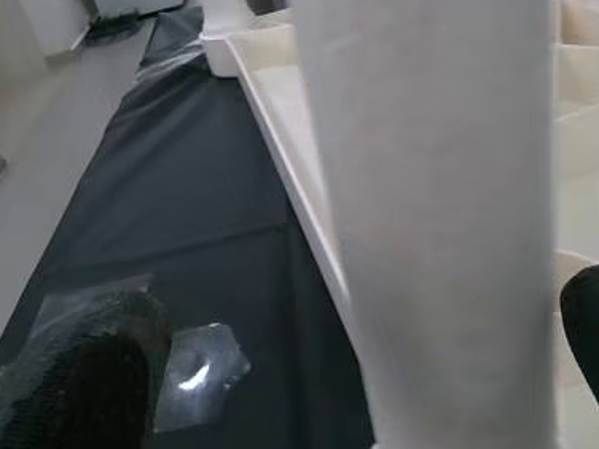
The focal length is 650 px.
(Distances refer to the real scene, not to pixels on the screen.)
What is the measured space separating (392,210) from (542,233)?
23 mm

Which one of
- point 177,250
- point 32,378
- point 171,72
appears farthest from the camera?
point 171,72

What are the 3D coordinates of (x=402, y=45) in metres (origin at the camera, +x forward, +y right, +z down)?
(0.071, 0.011, -0.020)

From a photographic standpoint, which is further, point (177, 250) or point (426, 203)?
point (177, 250)

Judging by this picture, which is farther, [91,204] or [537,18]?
[91,204]

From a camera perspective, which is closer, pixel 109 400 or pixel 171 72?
pixel 109 400

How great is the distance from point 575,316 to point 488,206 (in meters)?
0.023

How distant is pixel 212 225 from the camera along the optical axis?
0.342 metres

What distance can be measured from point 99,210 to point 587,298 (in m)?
0.339

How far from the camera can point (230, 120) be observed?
0.450 meters

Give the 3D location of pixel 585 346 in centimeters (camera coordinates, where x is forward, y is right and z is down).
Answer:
(8.7, 4.0, 1.7)

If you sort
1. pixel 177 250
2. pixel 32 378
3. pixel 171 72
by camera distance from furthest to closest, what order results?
1. pixel 171 72
2. pixel 177 250
3. pixel 32 378

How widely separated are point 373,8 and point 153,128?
41.8 centimetres

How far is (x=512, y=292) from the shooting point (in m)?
0.089

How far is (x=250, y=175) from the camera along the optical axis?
378mm

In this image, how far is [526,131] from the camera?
3.19 inches

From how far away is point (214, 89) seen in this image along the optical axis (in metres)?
0.503

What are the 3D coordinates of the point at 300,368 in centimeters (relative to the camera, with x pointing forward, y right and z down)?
(24.0, 0.0, 5.4)

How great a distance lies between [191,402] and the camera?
0.780 feet

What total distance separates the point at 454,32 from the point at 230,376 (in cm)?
19.5

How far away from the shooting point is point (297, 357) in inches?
9.67

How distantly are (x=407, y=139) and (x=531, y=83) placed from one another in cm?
1.8

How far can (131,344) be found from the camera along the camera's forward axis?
0.084m
